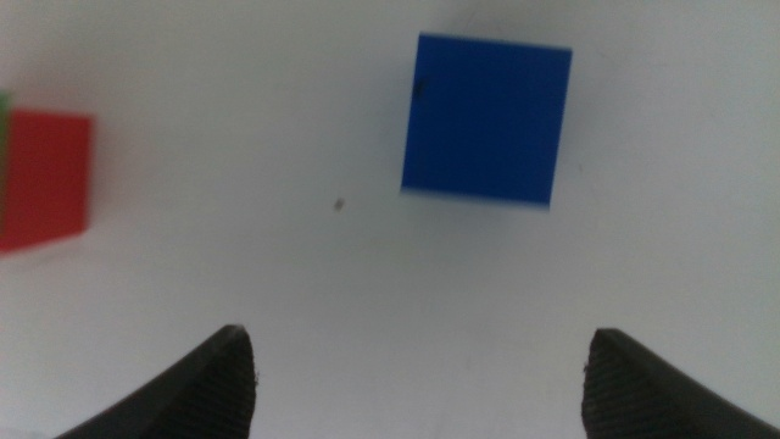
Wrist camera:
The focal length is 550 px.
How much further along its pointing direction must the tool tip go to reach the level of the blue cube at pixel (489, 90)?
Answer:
around 0.073 metres
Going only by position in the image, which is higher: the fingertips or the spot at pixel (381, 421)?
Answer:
the fingertips
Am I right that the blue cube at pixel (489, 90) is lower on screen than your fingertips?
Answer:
no
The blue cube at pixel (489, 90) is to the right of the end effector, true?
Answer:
yes
